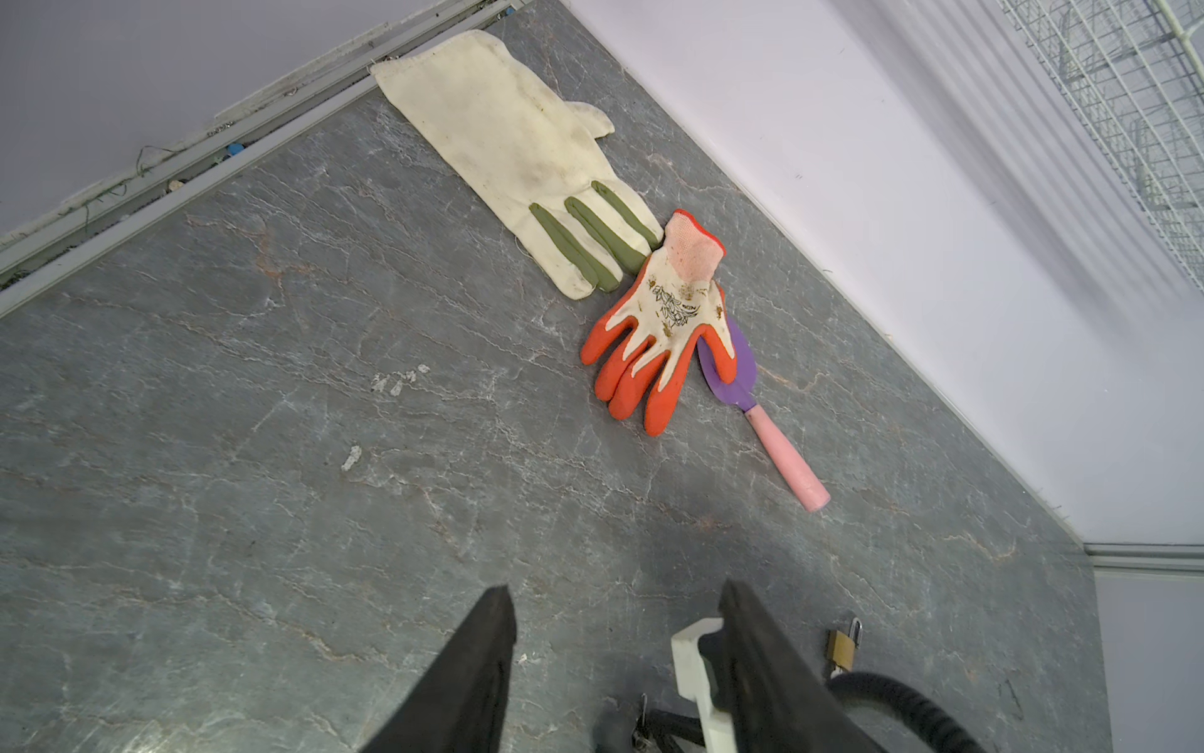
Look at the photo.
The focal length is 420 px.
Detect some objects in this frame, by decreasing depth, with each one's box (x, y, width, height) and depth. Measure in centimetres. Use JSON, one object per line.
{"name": "orange and white glove", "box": [581, 210, 156, 225], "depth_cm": 40.2}
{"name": "cream and green glove", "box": [371, 31, 292, 268], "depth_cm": 38.5}
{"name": "purple trowel", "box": [697, 312, 133, 200], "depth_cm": 38.4}
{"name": "brass padlock", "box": [826, 617, 36, 61], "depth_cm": 38.2}

